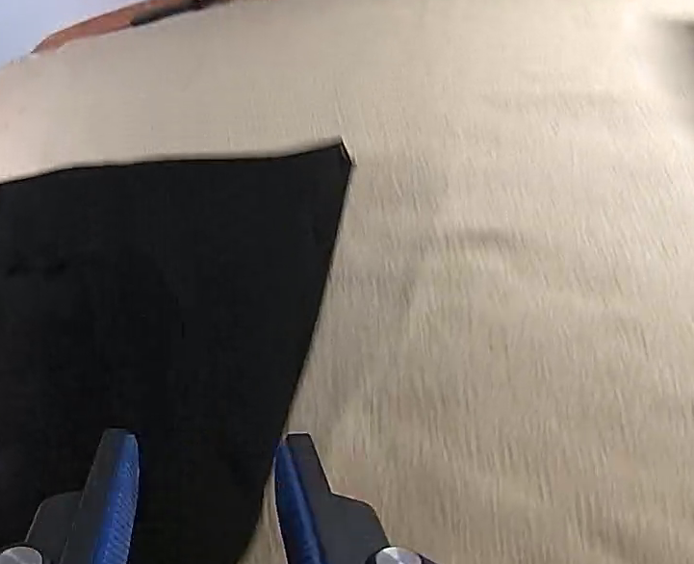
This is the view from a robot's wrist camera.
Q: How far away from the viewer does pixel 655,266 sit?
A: 17.9 cm
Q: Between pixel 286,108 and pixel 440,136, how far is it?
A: 8.9 cm
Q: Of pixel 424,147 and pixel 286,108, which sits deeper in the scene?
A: pixel 286,108
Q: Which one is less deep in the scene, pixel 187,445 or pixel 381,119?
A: pixel 187,445
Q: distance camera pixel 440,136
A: 24.9 cm
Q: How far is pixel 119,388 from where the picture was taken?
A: 18.4 cm
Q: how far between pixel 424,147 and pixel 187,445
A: 15.5 cm
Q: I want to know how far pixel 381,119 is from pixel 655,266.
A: 14.2 cm
